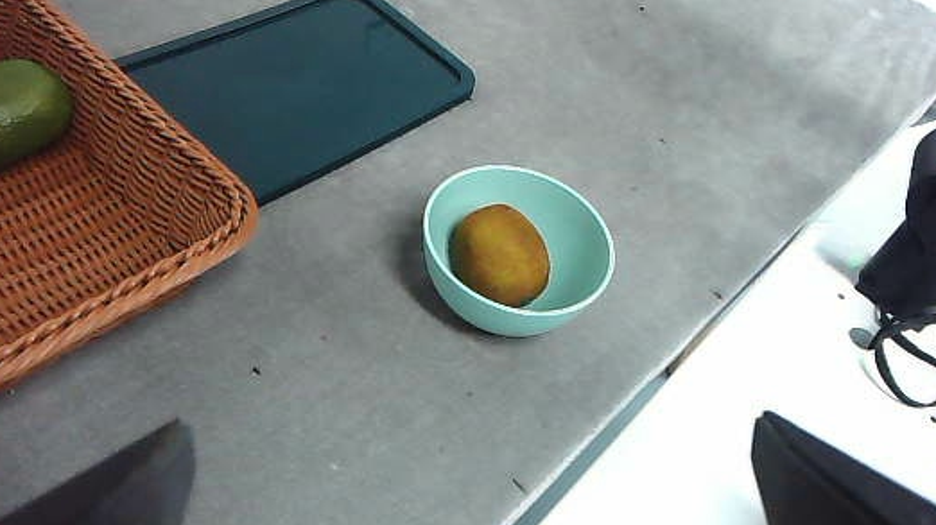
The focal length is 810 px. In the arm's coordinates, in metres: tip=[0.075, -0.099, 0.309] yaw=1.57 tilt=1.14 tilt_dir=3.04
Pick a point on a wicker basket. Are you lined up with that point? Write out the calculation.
Wicker basket: at (52, 240)
Going straight down, the gripper lands: below the image
Offset right in the image ≈ -0.192 m
Offset up in the image ≈ 0.262 m
Image right, in the arm's axes = (cos(yaw), sin(yaw)) = (cos(1.57), sin(1.57)) = (0.001, 1.000)
Image up, in the arm's axes = (-sin(yaw), cos(yaw)) = (-1.000, 0.001)
Move = offset right × image right + offset up × image up = -0.192 × (0.001, 1.000) + 0.262 × (-1.000, 0.001) = (-0.262, -0.192) m
Goal = tip + move = (0.075, -0.099) + (-0.262, -0.192) = (-0.187, -0.291) m
Distance to move = √((-0.262)² + (-0.192)²) = 0.325 m
Lined up (within 0.02 m)? 0.325 ≥ 0.02, so no
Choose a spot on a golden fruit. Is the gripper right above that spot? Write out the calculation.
Golden fruit: at (499, 255)
Going straight down, the gripper lands: below the image
Offset right in the image ≈ 0.064 m
Offset up in the image ≈ 0.274 m
Image right, in the arm's axes = (cos(yaw), sin(yaw)) = (cos(1.57), sin(1.57)) = (0.001, 1.000)
Image up, in the arm's axes = (-sin(yaw), cos(yaw)) = (-1.000, 0.001)
Move = offset right × image right + offset up × image up = 0.064 × (0.001, 1.000) + 0.274 × (-1.000, 0.001) = (-0.274, 0.064) m
Goal = tip + move = (0.075, -0.099) + (-0.274, 0.064) = (-0.199, -0.035) m
Distance to move = √((-0.274)² + 0.064²) = 0.281 m
Lined up (within 0.02 m)? 0.281 ≥ 0.02, so no
